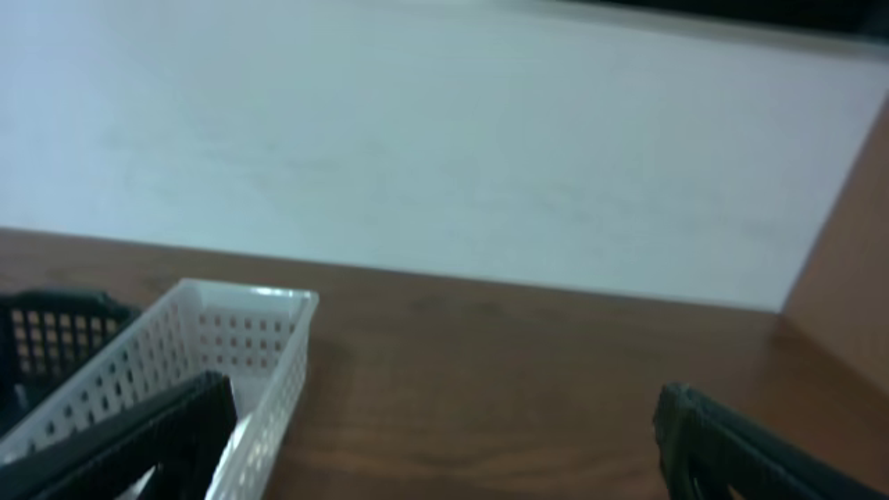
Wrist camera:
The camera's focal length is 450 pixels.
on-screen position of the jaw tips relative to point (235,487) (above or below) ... Above.
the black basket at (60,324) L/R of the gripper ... Left.
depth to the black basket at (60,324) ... 14 inches.
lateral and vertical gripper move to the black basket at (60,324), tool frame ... Left 12 inches and down 5 inches.
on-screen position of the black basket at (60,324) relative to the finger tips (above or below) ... Above.
